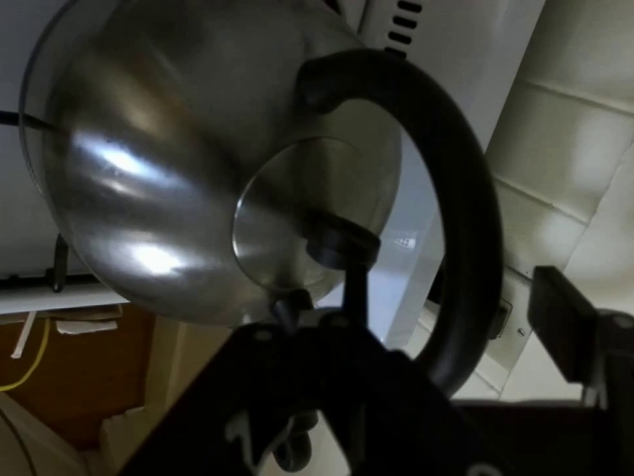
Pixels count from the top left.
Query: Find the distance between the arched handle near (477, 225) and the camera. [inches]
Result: Around 5.3 inches
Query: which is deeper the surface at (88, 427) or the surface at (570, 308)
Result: The surface at (88, 427)
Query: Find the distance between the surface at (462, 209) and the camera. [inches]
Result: Around 5.4 inches
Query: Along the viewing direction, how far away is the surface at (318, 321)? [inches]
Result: Around 4.9 inches
